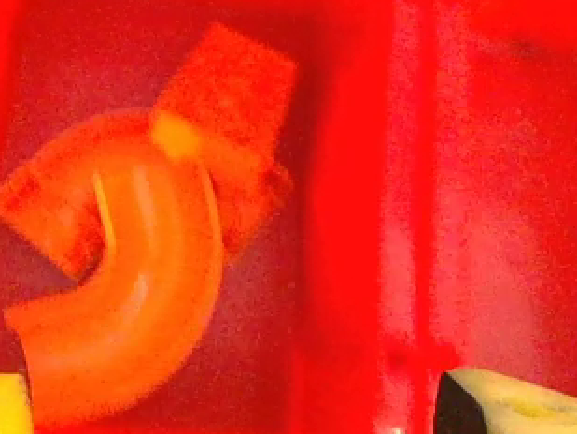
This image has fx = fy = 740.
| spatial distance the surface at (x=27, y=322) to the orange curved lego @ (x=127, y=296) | 2.9cm. |
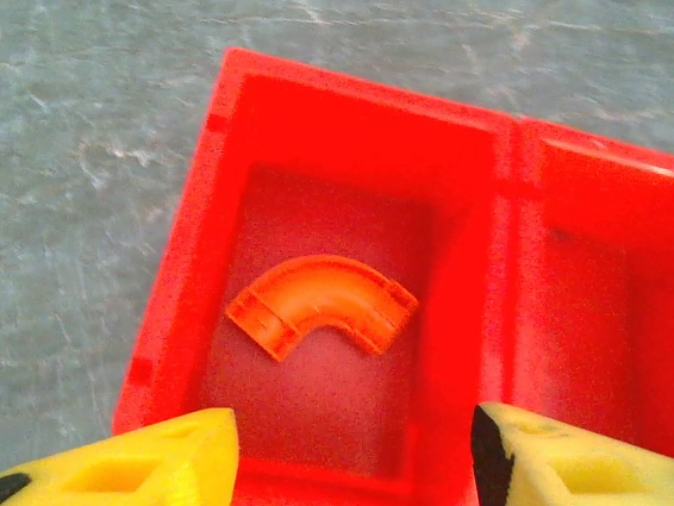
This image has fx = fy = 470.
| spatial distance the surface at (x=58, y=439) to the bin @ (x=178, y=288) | 11.0cm. |
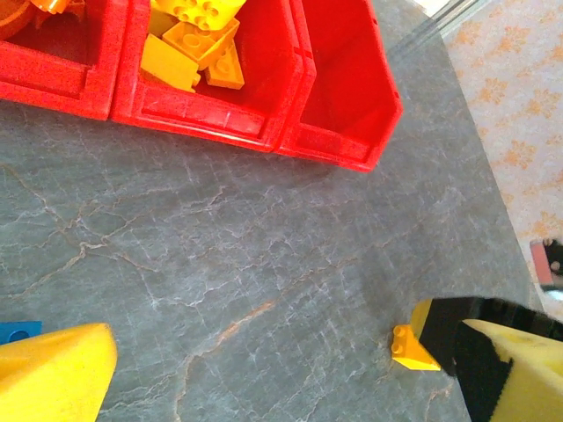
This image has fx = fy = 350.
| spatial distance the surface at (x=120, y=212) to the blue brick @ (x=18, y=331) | 8.6cm. |
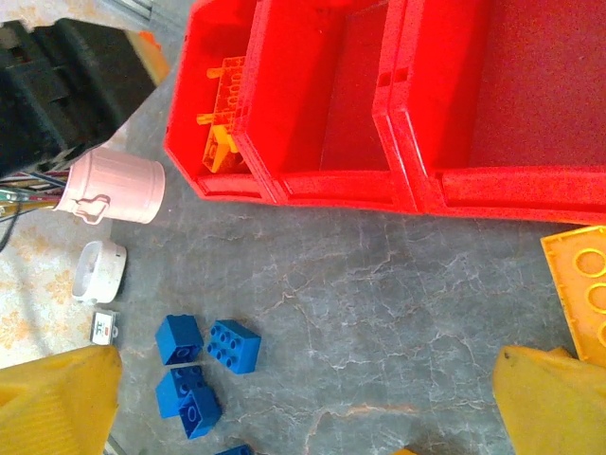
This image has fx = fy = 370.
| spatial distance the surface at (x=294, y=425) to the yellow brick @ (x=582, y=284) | 22.0cm. |
